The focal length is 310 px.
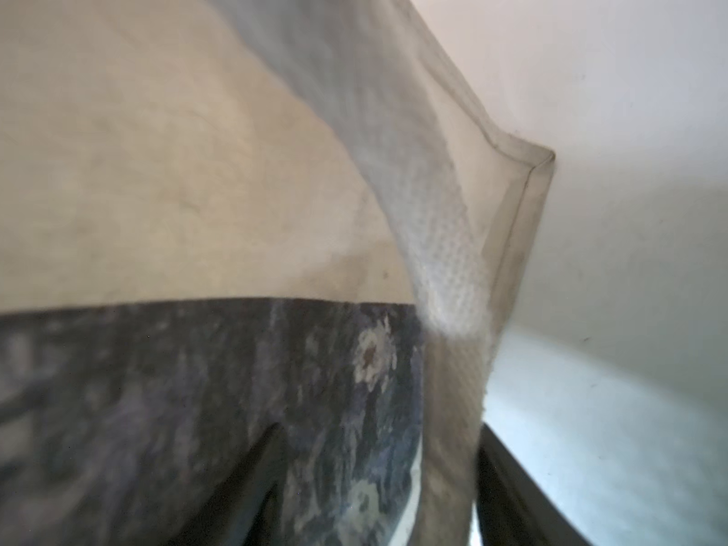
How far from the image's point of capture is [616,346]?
0.157 metres

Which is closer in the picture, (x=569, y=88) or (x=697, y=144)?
(x=697, y=144)

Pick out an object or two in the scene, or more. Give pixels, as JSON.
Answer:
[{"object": "white handle", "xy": [447, 264]}]

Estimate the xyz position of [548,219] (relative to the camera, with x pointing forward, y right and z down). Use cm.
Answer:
(18.6, 11.7, -3.2)

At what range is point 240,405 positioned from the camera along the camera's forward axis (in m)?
0.081

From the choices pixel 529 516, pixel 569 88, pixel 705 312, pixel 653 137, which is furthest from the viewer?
pixel 569 88

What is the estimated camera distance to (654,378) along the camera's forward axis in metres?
0.146

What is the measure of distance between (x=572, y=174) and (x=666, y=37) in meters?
0.086

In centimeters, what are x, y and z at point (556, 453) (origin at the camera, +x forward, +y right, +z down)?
(16.4, 10.5, 9.2)

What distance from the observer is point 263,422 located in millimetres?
87

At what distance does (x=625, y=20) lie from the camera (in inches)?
7.04

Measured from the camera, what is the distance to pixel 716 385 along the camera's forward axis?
133 mm

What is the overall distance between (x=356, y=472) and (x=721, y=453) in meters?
0.160

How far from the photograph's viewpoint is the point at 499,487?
0.231 ft

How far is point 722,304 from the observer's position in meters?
0.136

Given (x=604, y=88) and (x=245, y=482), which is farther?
(x=604, y=88)

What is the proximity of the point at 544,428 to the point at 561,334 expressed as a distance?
5.1 cm

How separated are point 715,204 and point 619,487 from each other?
140 millimetres
